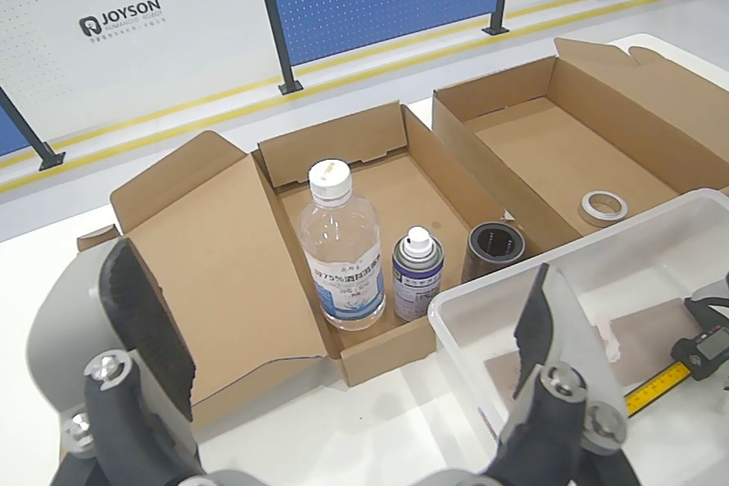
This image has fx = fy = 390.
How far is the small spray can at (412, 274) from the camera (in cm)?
33.3
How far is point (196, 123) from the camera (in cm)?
224.1
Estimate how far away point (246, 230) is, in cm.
42.9
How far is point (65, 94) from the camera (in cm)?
207.3
